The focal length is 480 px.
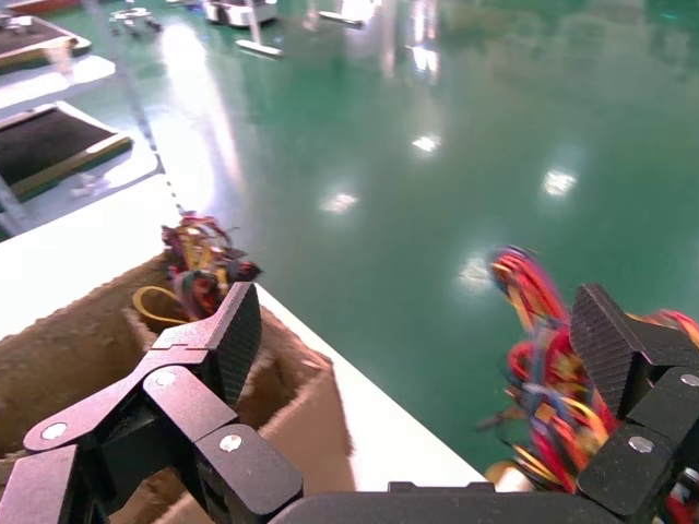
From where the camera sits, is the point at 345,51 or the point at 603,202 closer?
the point at 603,202

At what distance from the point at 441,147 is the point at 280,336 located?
2343 mm

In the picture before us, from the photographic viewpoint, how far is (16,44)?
1658 millimetres

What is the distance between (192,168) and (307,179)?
2.190ft

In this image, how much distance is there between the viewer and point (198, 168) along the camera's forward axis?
264.8 cm

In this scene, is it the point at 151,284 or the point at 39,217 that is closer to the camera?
the point at 151,284

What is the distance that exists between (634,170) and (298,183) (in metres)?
1.663

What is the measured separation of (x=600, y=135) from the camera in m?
2.503

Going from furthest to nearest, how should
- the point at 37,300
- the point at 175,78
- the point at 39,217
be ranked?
1. the point at 175,78
2. the point at 39,217
3. the point at 37,300

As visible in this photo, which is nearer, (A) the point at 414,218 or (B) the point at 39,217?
(B) the point at 39,217

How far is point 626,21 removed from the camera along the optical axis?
3750 millimetres

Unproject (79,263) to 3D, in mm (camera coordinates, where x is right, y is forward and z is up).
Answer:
(-552, 1012, -4)

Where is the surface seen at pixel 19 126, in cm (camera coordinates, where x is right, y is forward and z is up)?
(-136.2, 206.3, 56.2)

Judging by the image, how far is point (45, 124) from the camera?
80.65 inches

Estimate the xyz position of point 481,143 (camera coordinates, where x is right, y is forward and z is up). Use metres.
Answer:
(0.725, 2.577, 0.651)

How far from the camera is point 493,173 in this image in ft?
7.769

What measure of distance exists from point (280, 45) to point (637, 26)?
289.4 cm

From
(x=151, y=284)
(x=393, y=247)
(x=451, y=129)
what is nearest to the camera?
(x=151, y=284)

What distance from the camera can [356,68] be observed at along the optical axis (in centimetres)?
353.6

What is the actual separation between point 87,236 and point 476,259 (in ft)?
4.536

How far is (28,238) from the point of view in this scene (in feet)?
3.575

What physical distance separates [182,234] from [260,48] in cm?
388.0

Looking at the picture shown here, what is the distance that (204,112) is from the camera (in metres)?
3.179
